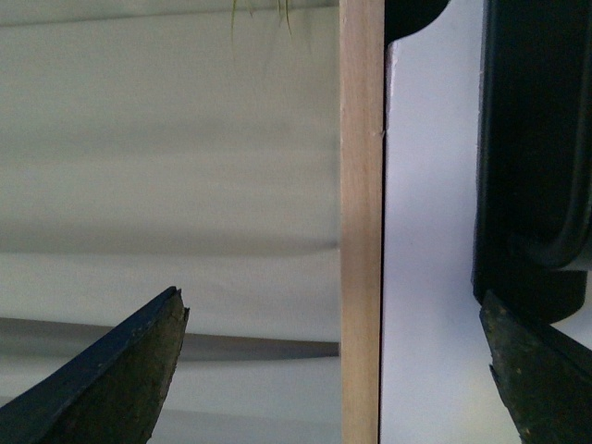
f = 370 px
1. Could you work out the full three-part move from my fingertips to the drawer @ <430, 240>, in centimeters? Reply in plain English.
The fingertips need to go 2.6 centimetres to the right, 1.4 centimetres up and 0.4 centimetres forward.
